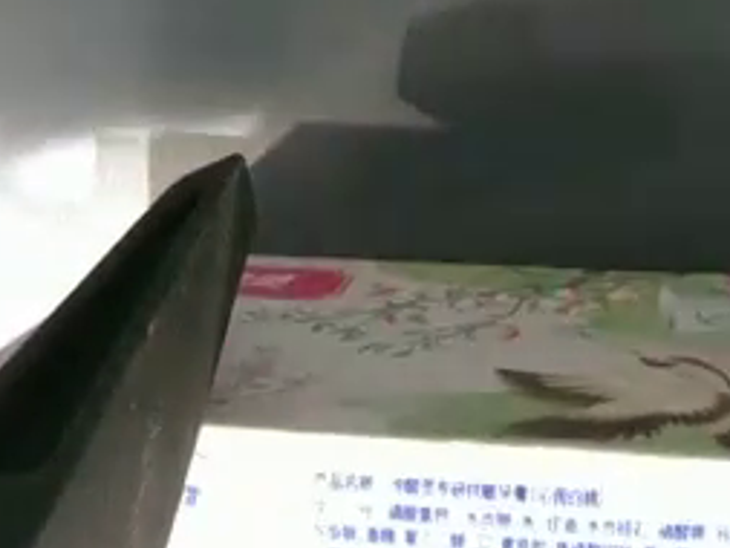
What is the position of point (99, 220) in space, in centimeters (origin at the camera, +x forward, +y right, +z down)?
(18.4, -4.7, -1.0)

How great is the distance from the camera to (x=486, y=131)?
15.9 cm

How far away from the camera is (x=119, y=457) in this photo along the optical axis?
0.313 ft

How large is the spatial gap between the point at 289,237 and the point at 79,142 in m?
0.042

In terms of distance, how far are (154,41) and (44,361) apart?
0.287 ft

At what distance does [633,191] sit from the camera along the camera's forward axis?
6.11 inches

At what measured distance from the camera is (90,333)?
0.341ft

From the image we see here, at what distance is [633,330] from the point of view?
13.5 centimetres

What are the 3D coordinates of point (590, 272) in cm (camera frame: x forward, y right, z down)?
(16.0, 3.9, 0.0)

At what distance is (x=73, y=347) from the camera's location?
0.334ft

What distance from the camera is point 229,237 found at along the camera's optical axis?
129 mm

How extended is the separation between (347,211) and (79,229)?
51 mm

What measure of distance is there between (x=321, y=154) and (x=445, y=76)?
2.6cm

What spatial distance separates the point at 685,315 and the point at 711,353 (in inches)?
0.52

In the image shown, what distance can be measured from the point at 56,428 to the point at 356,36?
0.090 m

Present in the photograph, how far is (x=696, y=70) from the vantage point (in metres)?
0.146

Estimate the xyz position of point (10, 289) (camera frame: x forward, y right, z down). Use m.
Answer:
(0.194, -0.065, 0.003)

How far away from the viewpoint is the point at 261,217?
17.5cm
